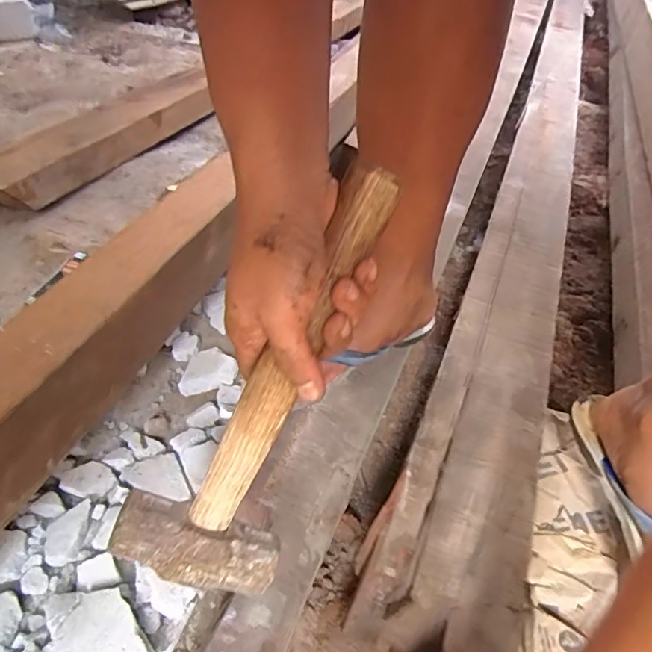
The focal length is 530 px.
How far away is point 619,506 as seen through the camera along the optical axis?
480 millimetres

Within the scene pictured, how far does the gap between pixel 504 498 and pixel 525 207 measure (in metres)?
0.581

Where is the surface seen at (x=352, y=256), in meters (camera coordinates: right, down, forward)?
(0.014, -0.037, 0.292)

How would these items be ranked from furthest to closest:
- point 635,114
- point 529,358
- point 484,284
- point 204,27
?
1. point 635,114
2. point 484,284
3. point 529,358
4. point 204,27

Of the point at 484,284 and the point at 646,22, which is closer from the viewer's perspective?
the point at 484,284

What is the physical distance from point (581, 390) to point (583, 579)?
30.4cm

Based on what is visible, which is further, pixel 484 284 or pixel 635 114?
pixel 635 114

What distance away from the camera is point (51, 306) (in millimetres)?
448

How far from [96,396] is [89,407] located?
12 millimetres

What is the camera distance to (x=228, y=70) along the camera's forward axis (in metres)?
0.264

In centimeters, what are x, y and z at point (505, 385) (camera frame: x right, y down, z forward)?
(19.0, 6.4, 56.2)

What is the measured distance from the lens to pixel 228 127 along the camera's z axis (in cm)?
26.6

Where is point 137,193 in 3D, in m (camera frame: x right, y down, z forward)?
(-0.355, -0.248, 0.999)

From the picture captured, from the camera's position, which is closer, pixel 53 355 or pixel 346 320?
pixel 346 320

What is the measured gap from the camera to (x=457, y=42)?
0.406 metres

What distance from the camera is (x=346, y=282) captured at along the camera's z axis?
0.288 metres

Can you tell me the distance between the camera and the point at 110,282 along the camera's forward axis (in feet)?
1.601

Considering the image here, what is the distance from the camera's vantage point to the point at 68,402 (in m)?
0.438

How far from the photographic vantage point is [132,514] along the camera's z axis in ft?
1.014

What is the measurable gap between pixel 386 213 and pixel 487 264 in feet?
1.646

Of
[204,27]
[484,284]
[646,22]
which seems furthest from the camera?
[646,22]

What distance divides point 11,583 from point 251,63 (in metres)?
0.486

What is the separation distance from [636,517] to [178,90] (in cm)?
116.5
